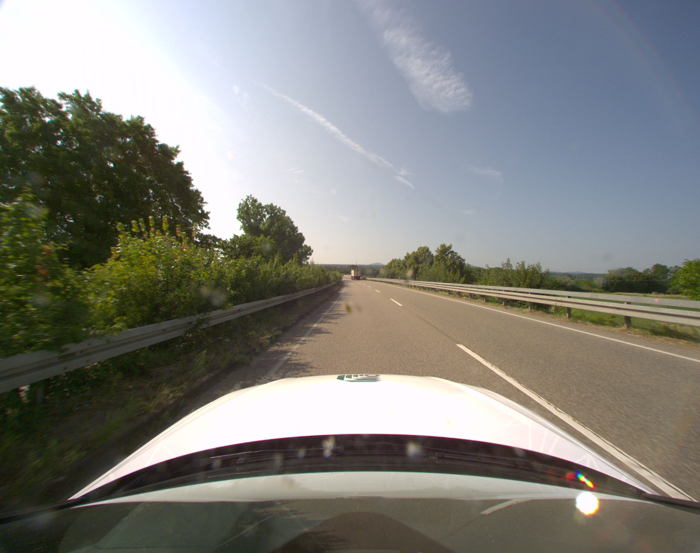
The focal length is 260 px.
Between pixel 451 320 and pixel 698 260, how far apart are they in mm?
11957

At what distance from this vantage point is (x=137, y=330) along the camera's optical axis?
356 centimetres

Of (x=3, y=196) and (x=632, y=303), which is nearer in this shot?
(x=632, y=303)

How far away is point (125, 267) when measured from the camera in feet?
13.1

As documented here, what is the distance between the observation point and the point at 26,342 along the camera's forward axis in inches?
89.3

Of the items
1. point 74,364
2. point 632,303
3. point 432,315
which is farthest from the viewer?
point 432,315

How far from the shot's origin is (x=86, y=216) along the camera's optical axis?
1613 centimetres

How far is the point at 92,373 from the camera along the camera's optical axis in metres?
3.28

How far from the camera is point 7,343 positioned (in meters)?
2.21

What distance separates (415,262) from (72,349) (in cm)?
6429

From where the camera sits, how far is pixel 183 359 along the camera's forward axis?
4385 mm

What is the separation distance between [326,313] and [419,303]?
18.3ft

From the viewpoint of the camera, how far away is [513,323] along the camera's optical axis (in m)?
8.01

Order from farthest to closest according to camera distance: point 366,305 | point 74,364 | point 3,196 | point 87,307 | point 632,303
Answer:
point 3,196 → point 366,305 → point 632,303 → point 87,307 → point 74,364

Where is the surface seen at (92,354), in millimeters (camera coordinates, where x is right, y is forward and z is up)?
(-3037, 3034, -914)

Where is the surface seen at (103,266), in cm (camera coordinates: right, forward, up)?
(-398, 414, 12)

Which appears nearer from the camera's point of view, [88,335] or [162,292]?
[88,335]

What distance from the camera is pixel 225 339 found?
5697 millimetres

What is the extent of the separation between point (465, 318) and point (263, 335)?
671 centimetres

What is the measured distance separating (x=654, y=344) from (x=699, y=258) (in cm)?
1029

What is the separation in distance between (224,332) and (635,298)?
34.8 feet

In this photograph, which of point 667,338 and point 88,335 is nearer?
point 88,335

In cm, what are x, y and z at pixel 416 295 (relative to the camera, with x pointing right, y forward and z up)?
(451, 1932, -153)
